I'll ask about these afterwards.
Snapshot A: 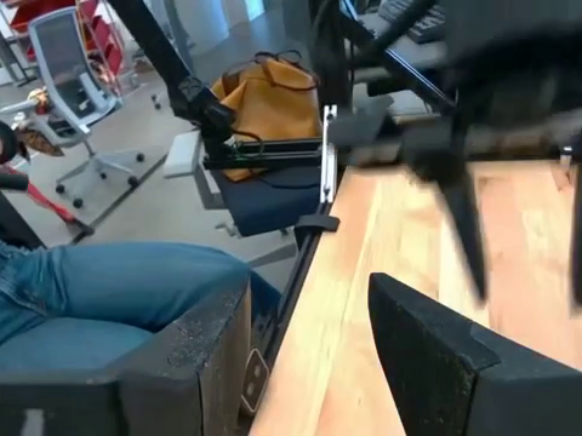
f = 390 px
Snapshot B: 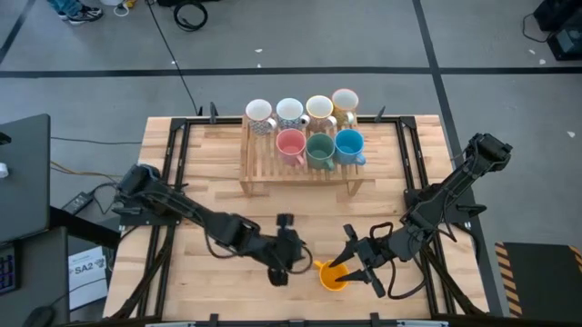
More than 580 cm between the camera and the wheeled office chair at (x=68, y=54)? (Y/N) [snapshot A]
N.

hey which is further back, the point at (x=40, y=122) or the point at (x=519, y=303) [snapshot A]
The point at (x=40, y=122).

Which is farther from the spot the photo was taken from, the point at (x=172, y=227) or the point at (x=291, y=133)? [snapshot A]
The point at (x=172, y=227).

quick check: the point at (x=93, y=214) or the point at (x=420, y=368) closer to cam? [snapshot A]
The point at (x=420, y=368).

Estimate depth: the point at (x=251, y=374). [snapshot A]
34 cm.

